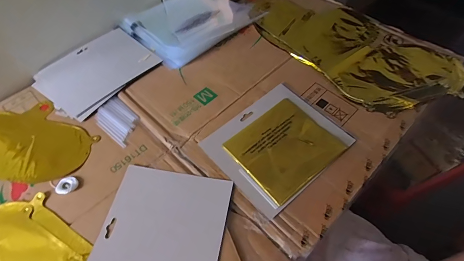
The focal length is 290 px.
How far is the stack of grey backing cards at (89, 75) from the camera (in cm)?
58.4
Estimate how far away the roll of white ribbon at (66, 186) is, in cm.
43.9
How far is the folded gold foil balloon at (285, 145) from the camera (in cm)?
46.4
